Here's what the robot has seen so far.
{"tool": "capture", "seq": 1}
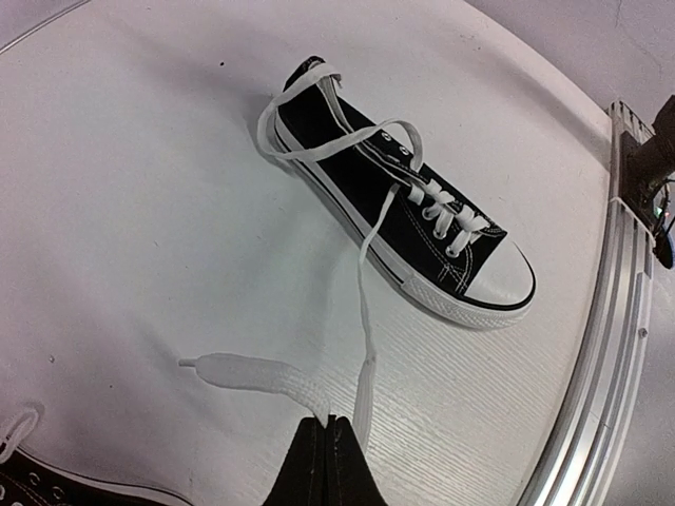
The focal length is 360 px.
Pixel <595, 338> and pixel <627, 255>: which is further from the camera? Pixel <627, 255>, by depth.
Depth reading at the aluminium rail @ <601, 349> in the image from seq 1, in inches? Approximately 10.4 inches.
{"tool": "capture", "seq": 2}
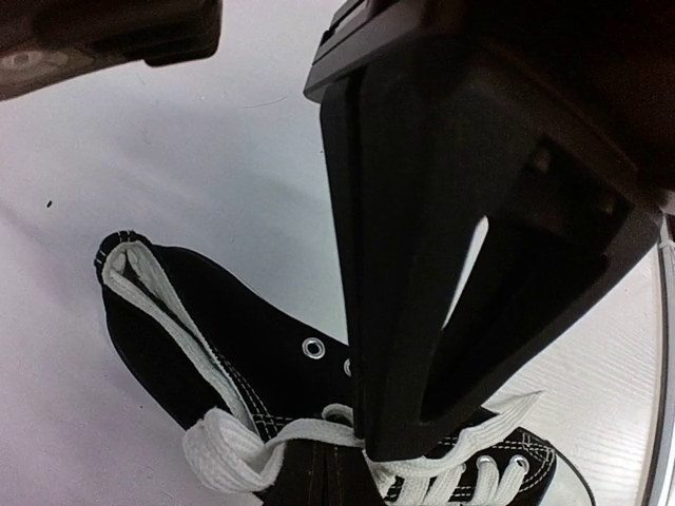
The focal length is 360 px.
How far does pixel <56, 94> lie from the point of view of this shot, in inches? Looks like 8.5 inches.
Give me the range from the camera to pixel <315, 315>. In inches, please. Close to 6.8 inches.
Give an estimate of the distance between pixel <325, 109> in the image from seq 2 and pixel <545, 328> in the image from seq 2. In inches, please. Approximately 2.5 inches.
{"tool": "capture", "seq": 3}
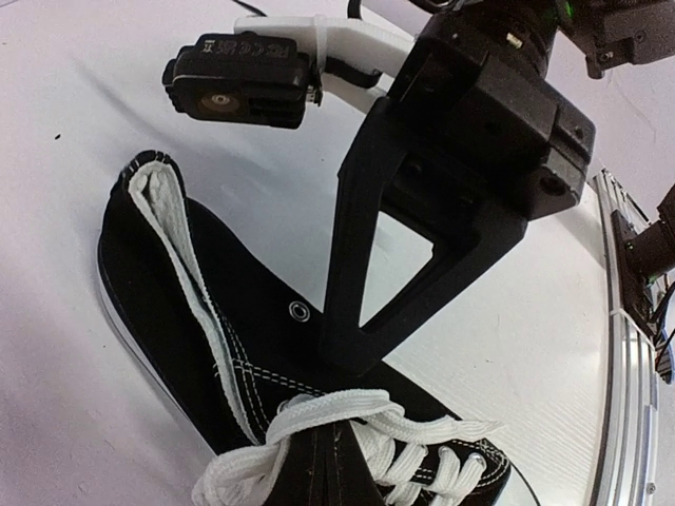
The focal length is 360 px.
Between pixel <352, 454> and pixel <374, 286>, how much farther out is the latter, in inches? About 5.2 inches further away.
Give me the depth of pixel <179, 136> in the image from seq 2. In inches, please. Roughly 8.3 inches from the viewpoint.
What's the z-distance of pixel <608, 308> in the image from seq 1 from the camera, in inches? Looks like 11.3 inches.
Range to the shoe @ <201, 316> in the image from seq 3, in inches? Its depth is about 4.5 inches.
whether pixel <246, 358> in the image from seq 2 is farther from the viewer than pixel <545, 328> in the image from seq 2 yes
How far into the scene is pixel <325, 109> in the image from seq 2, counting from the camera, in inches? It's about 2.8 inches away.
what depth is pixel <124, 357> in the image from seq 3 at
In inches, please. I'd say 5.2 inches.
